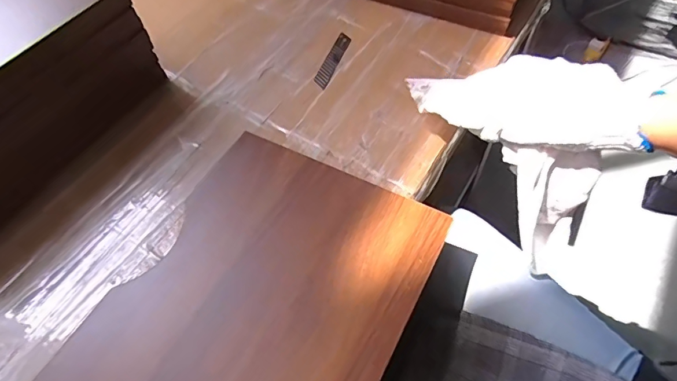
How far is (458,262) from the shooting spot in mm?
497

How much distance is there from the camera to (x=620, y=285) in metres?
1.328

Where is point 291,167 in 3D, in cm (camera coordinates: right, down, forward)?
(-4.8, -2.3, 45.2)

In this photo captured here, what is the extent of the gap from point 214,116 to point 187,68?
0.327 feet

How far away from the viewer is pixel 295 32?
0.589 metres

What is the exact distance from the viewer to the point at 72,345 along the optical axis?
1.158ft

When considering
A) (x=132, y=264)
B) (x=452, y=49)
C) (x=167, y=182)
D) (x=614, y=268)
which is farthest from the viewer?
(x=614, y=268)

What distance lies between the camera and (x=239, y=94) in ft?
1.722

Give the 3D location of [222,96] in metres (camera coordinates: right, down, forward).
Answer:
(-0.137, -0.110, 0.523)

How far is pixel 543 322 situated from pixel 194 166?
38.8 cm

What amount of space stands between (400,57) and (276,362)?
38.3 cm

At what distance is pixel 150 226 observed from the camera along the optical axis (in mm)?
429

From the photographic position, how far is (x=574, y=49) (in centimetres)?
180.6

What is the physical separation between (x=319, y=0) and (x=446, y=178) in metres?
0.309

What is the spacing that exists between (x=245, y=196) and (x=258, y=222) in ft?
0.102

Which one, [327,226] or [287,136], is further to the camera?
[287,136]

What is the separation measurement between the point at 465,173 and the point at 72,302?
0.445m

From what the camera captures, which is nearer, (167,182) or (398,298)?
(398,298)

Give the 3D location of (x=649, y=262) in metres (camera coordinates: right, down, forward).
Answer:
(0.892, 0.207, 1.269)

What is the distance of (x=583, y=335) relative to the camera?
43.3cm

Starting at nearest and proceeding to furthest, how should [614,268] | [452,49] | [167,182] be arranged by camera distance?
[167,182]
[452,49]
[614,268]

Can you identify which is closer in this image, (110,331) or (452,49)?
(110,331)

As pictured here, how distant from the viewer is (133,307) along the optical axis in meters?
0.375
